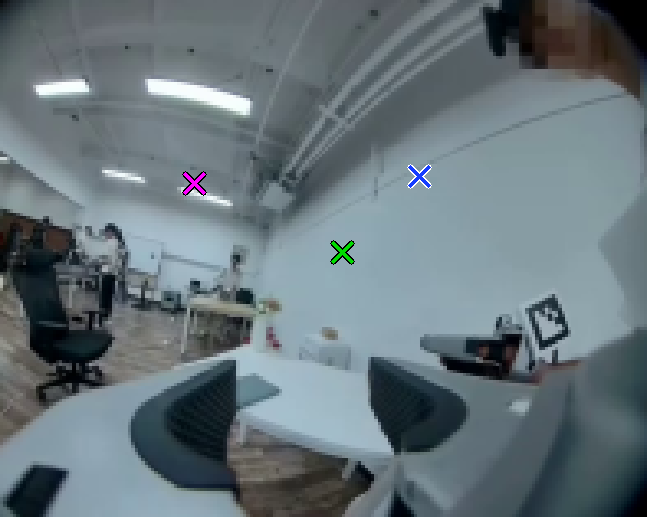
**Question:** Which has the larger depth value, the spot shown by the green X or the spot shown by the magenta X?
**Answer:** the spot shown by the magenta X

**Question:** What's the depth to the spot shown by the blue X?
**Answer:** 1.19 metres

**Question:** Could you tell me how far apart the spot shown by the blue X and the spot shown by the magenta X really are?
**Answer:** 5.22 metres

